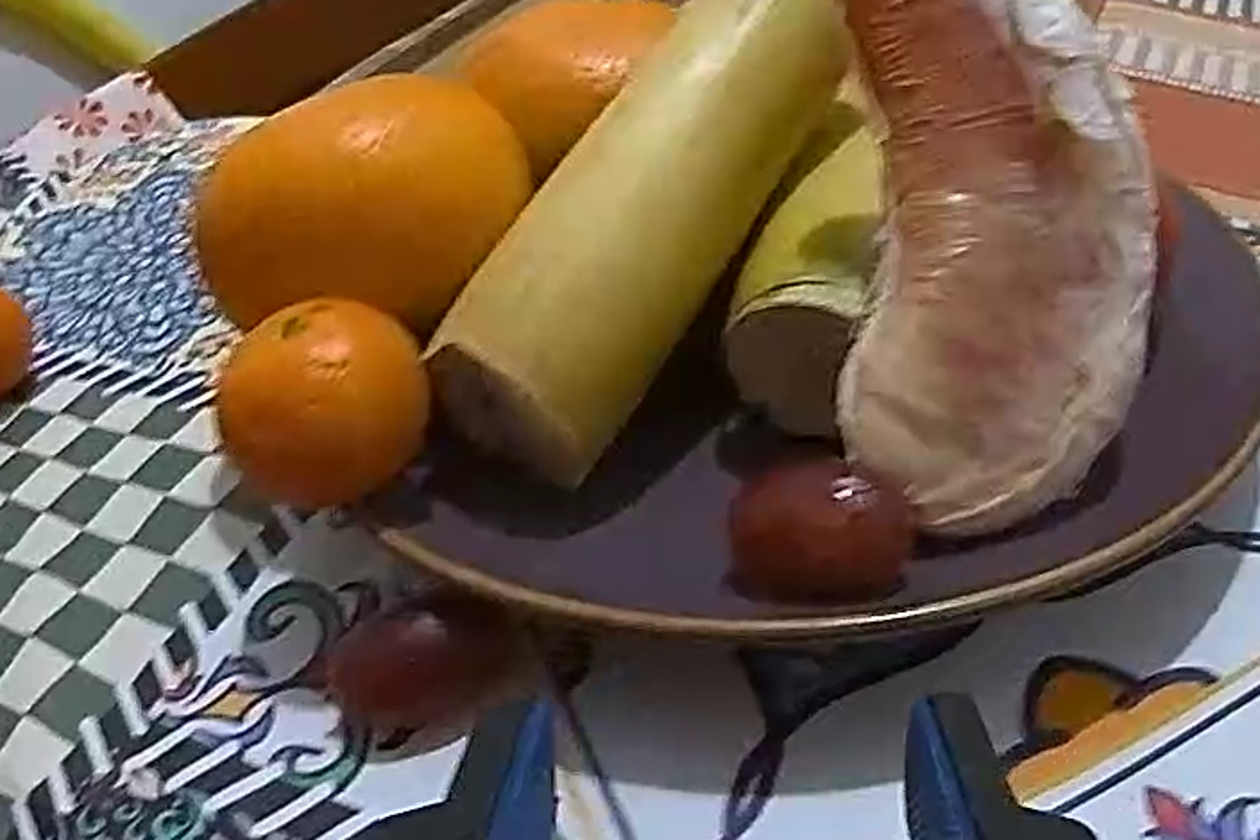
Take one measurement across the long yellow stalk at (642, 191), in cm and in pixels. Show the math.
Real size ≈ 3.3 cm
Opposite edges: (575, 145), (735, 256)
Size in the image = √((735 − 575)² + (256 − 145)²) = 195 px
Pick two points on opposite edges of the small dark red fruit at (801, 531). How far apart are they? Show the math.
Real size ≈ 2.7 cm
Opposite edges: (725, 531), (917, 531)
Size in the image = 917 − 725 = 192 px
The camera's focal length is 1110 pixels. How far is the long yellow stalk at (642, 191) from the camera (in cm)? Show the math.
Depth = focal length × real size ÷ size in the image = 1110 × 3.3 ÷ 195 = 18.8 cm
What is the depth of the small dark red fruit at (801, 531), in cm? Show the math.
Depth = focal length × real size ÷ size in the image = 1110 × 2.7 ÷ 192 = 15.6 cm
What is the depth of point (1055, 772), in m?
0.15
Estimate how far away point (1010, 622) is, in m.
0.17
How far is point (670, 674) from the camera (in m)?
0.17
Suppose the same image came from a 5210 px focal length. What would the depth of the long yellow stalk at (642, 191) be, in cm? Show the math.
Depth = focal length × real size ÷ size in the image = 5210 × 3.3 ÷ 195 = 88.2 cm
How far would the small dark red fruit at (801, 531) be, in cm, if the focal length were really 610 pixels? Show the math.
Depth = focal length × real size ÷ size in the image = 610 × 2.7 ÷ 192 = 8.6 cm
